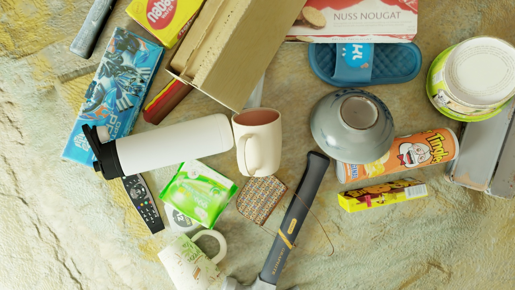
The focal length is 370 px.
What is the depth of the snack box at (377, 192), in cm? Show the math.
Edge pixels: (338, 203), (425, 184)
True size across the view ≈ 16.4 cm
Apparent size = √((425 - 338)² + (203 - 184)²) = 89 px
Depth = focal length × true size / apparent size = 370 × 16.4 / 89 = 68.2 cm
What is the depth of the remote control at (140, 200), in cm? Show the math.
Edge pixels: (130, 175), (158, 232)
True size across the view ≈ 11.6 cm
Apparent size = √((158 - 130)² + (232 - 175)²) = 64 px
Depth = focal length × true size / apparent size = 370 × 11.6 / 64 = 67.1 cm
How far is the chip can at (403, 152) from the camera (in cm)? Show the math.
Edge pixels: (334, 168), (458, 141)
True size across the view ≈ 23.2 cm
Apparent size = √((458 - 334)² + (168 - 141)²) = 127 px
Depth = focal length × true size / apparent size = 370 × 23.2 / 127 = 67.6 cm
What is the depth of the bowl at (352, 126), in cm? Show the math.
Edge pixels: (310, 126), (394, 126)
True size across the view ≈ 14.6 cm
Apparent size = 394 - 310 = 84 px
Depth = focal length × true size / apparent size = 370 × 14.6 / 84 = 64.3 cm
